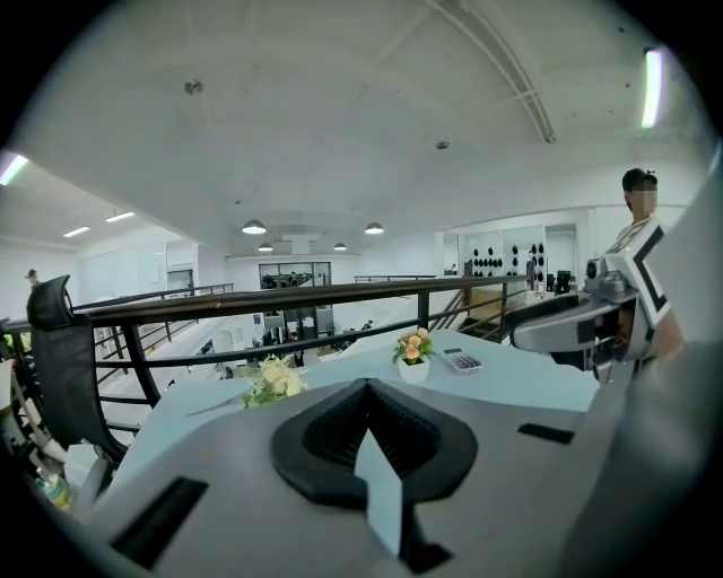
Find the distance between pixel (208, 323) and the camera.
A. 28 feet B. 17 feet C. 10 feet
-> C. 10 feet
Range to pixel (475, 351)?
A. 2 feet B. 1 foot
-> A. 2 feet
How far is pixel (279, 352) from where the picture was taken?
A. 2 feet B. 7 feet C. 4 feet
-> A. 2 feet
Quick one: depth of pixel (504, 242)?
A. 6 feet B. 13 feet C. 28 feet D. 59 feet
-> B. 13 feet
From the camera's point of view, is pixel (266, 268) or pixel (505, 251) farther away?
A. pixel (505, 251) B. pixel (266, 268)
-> B. pixel (266, 268)
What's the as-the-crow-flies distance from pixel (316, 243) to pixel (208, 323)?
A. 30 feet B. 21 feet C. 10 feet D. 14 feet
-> D. 14 feet
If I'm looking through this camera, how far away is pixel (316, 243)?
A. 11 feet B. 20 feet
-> B. 20 feet
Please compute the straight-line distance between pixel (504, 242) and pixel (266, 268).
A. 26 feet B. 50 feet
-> A. 26 feet
